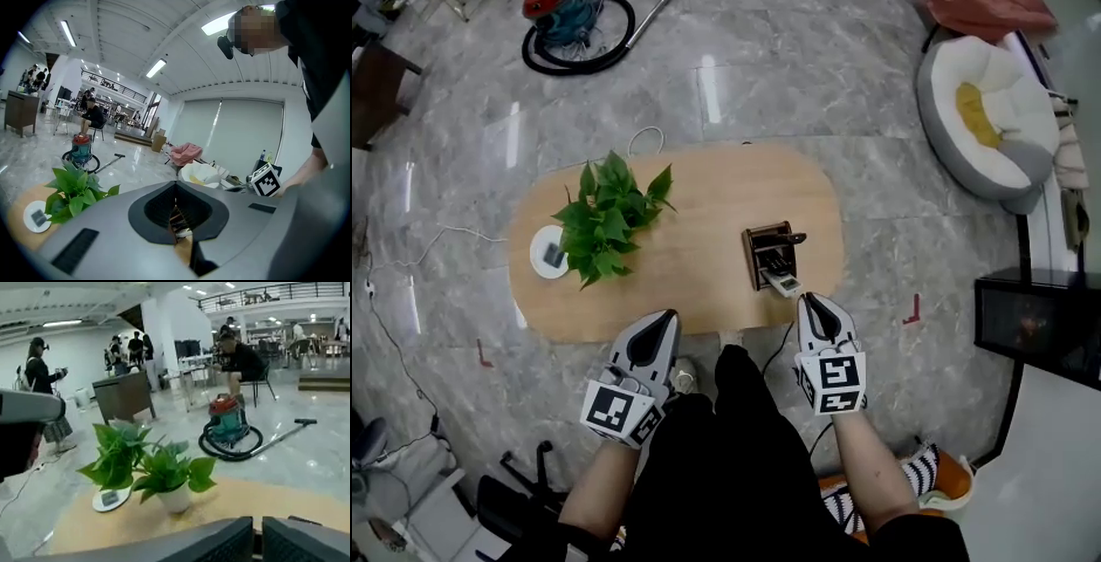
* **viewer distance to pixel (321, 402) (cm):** 205
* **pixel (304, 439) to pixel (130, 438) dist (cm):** 156
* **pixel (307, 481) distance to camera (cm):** 96
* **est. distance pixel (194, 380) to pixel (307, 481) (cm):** 384
